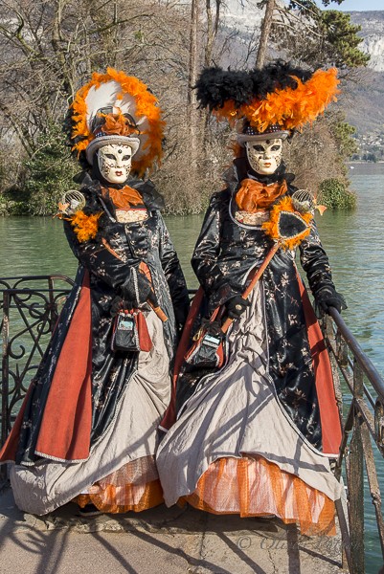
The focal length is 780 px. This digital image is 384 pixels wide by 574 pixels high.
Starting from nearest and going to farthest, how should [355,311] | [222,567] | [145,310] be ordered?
[222,567] < [145,310] < [355,311]

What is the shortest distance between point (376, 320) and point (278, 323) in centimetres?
754

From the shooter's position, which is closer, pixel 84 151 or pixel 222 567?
pixel 222 567

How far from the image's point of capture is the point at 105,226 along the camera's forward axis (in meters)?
3.43

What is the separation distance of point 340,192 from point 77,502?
23268 millimetres

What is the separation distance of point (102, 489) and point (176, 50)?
22.6 meters

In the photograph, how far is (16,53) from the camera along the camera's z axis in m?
23.6

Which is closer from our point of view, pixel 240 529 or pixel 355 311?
pixel 240 529

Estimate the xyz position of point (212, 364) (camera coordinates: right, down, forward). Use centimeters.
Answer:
(8, 32, 319)

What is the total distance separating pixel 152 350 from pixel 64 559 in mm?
913

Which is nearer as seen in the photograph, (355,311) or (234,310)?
(234,310)

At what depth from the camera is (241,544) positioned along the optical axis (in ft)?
9.85

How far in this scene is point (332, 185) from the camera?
84.5 feet

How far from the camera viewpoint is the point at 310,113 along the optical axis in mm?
3398

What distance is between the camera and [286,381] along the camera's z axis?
3.16 metres

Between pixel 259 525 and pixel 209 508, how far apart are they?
33 cm

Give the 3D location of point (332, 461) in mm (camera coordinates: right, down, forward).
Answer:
(572, 711, 3189)

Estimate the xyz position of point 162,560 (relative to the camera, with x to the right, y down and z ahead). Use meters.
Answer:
(-0.11, 1.01, 2.90)

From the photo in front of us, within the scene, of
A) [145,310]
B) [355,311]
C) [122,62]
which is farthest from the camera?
[122,62]

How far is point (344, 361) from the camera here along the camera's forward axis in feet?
9.46

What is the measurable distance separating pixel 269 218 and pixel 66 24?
2170cm

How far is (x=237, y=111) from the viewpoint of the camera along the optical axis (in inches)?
137

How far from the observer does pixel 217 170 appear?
76.3 feet
